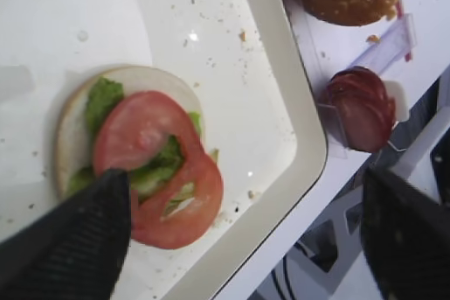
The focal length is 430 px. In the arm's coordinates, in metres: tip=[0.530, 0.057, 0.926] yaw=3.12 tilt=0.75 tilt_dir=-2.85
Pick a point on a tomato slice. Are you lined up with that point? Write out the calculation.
Tomato slice: pixel (192, 180)
Going straight down, the gripper lands at: (72, 126)
Gap right in the picture ≈ 0.056 m
Gap up in the picture ≈ -0.036 m
Picture right, in the arm's axes = (cos(yaw), sin(yaw)) = (cos(3.12), sin(3.12)) = (-1.000, 0.022)
Picture up, in the arm's axes = (-sin(yaw), cos(yaw)) = (-0.022, -1.000)
Move = gap right · picture right + gap up · picture up = 0.056 · (-1.000, 0.022) + (-0.036) · (-0.022, -1.000) = (-0.055, 0.037) m
Goal = tip + move = (0.530, 0.057) + (-0.055, 0.037) = (0.475, 0.094) m
Length of the move = √((-0.055)² + 0.037²) = 0.066 m
Lined up (within 0.02 m)? 0.066 ≥ 0.02, so no
